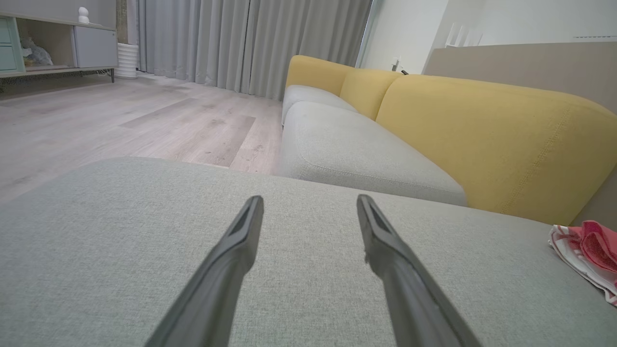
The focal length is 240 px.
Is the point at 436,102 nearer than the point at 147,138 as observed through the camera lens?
Yes

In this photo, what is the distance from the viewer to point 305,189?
1.309 feet

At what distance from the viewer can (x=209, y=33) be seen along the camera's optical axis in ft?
10.029

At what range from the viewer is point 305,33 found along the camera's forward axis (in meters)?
3.161

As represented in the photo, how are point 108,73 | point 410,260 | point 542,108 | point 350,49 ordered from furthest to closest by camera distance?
point 350,49, point 108,73, point 542,108, point 410,260

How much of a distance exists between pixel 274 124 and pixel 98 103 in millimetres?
1338

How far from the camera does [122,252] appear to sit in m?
0.206

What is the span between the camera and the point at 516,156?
2.129 ft

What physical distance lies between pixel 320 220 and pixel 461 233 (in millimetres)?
227

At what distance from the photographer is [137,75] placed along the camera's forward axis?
2.859 meters

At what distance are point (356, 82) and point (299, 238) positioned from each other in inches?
85.82

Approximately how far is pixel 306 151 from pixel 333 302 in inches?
20.70

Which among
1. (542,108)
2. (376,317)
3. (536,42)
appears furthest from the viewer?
(536,42)

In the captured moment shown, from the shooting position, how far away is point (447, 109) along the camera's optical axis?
0.956 metres

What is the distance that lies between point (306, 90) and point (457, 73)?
4.008ft

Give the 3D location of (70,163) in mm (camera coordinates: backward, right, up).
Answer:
(-931, -984, 85)

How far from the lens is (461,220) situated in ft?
1.343

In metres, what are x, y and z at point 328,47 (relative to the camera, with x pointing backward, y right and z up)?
(-3.259, 0.276, 1.908)

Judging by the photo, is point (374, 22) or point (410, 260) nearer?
point (410, 260)

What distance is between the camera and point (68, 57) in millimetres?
1754

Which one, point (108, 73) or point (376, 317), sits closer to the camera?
point (376, 317)

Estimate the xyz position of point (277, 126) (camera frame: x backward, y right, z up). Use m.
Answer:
(-2.176, -0.281, 0.535)

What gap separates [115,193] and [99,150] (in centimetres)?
110.3
